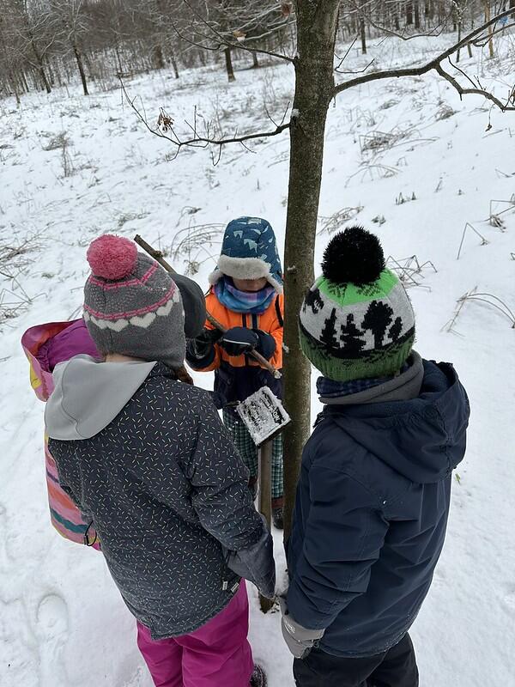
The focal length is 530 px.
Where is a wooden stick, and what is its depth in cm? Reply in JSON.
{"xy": [266, 499], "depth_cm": 155.5}
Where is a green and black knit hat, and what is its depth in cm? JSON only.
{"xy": [355, 313], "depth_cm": 94.4}
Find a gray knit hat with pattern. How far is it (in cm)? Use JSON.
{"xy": [132, 304], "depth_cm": 100.4}
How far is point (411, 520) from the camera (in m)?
1.039
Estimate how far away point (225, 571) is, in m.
1.290
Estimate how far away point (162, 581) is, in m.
1.213
